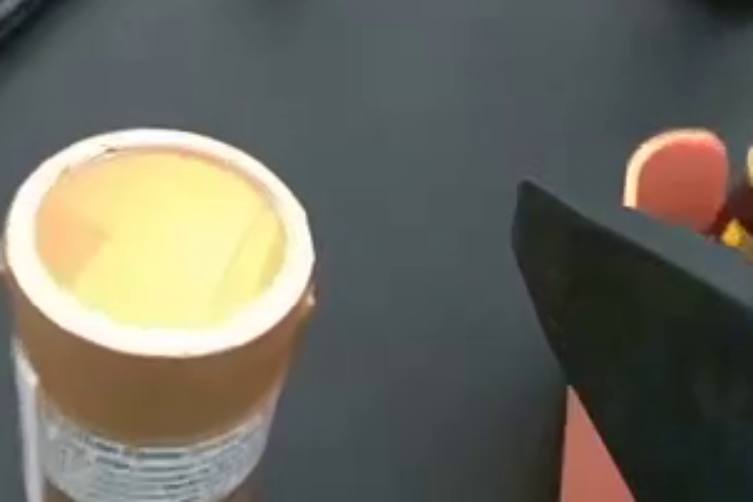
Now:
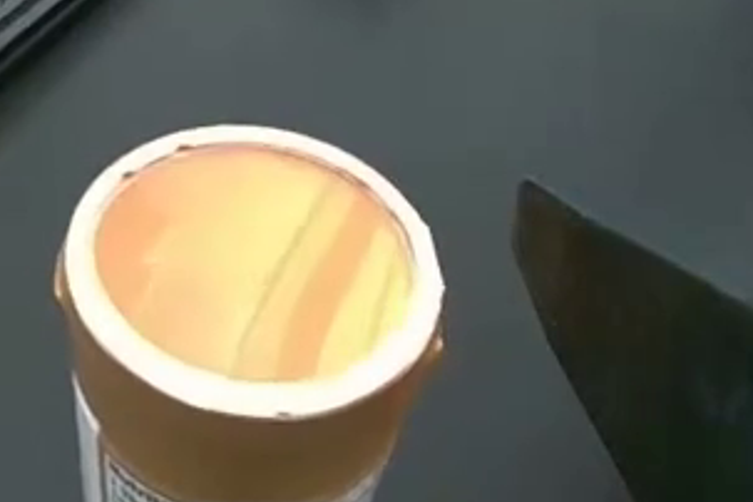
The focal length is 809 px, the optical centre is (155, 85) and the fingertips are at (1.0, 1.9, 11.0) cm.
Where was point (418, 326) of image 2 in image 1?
[289, 283]
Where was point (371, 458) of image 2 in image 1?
[256, 391]
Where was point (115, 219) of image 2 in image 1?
[51, 209]
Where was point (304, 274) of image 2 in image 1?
[204, 248]
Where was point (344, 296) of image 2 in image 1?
[233, 264]
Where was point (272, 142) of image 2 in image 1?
[184, 145]
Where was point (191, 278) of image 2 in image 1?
[113, 254]
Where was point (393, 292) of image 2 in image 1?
[272, 259]
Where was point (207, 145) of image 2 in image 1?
[131, 147]
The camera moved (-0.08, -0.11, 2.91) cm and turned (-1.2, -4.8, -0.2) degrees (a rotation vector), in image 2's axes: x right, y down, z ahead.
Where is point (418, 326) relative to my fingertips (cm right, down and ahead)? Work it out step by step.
Same point in image 1: (289, 283)
Lens distortion: small
Corrected for the turn = (289, 283) rotated by (1.2, 4.8, 0.2) degrees = (358, 269)
Disparity in x = 358 - 418 = -60 px
Pixels from centre = 358 - 155 = 203 px
Depth = (focal length × move right - pixels from centre × move ahead) / disparity = (809 × (-0.08) - 203 × 2.91) / (-60) = (-64.72 - 590.73) / (-60) = -655.45 / (-60) = 10.9 cm
Right of the camera = (x - centre x) × depth / focal length = (418 - 155) × 10.9 / 809 = 3.5 cm
Down from the camera = (y - centre y) × depth / focal length = (326 - 85) × 10.9 / 809 = 3.2 cm
Offset = (right, down, depth) - fingertips = (3.5, 3.2, 10.9) - (1.0, 1.9, 11.0) = (2.5, 1.3, -0.1) cm
Between the fingers? maybe
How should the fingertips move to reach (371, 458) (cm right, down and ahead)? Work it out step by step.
Same point in image 1: (256, 391)
Lens distortion: small
Corrected for the turn = (256, 391) rotated by (1.2, 4.8, 0.2) degrees = (324, 376)
Disparity in y = 376 - 458 = -82 px
Pixels from centre = 376 - 85 = 291 px
Depth = (focal length × move down - pixels from centre × move ahead) / disparity = (809 × (-0.11) - 291 × 2.91) / (-82) = (-88.99 - 846.81) / (-82) = -935.8 / (-82) = 11.4 cm
Right of the camera = (x - centre x) × depth / focal length = (371 - 155) × 11.4 / 809 = 3.0 cm
Down from the camera = (y - centre y) × depth / focal length = (458 - 85) × 11.4 / 809 = 5.3 cm
Offset = (right, down, depth) - fingertips = (3.0, 5.3, 11.4) - (1.0, 1.9, 11.0) = (2.0, 3.4, 0.4) cm
Between the fingers? no
